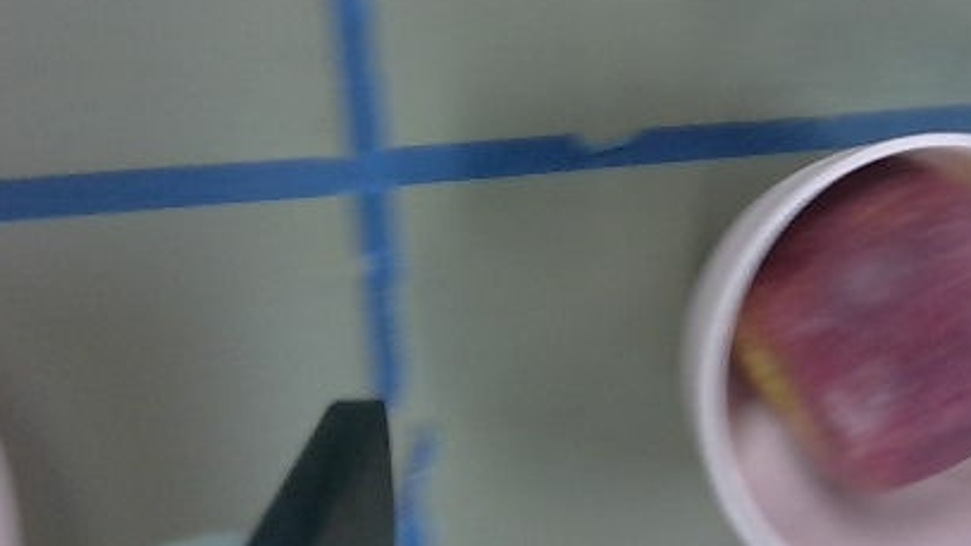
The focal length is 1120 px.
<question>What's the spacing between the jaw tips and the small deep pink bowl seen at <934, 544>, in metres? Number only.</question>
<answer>0.157</answer>
